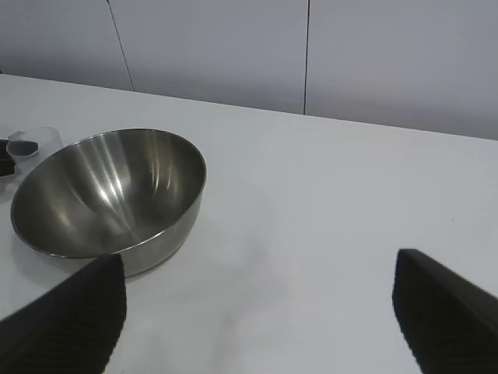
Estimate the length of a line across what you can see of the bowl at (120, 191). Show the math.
True size ≈ 20.3 cm
Edges: (30, 173), (196, 216)
Size in pixels = √((196 - 30)² + (216 - 173)²) = 171 px
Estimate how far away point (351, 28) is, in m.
0.653
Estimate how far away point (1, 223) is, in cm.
52.9
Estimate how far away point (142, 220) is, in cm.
52.4
